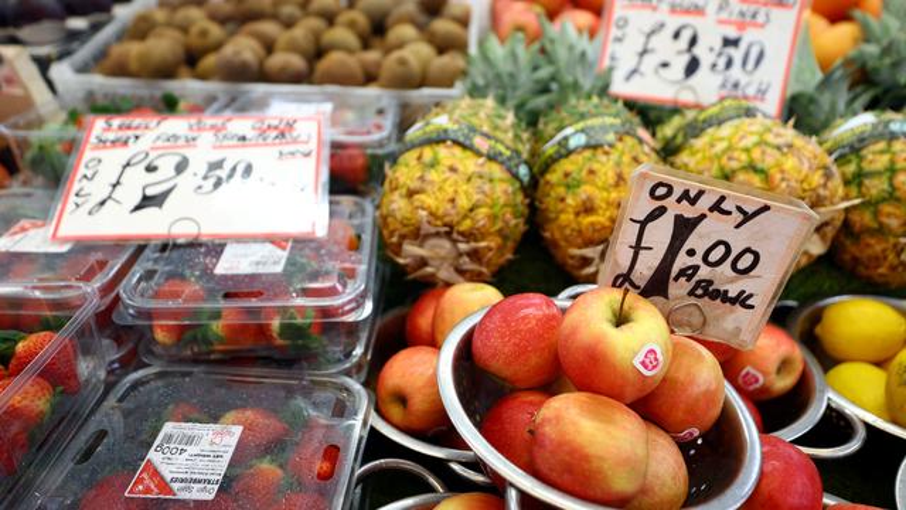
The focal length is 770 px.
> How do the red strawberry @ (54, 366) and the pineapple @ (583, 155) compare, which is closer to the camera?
red strawberry
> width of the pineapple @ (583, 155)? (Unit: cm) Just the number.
10.3
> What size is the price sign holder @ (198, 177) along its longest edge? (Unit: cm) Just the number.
21.3
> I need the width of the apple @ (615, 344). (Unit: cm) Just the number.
5.8
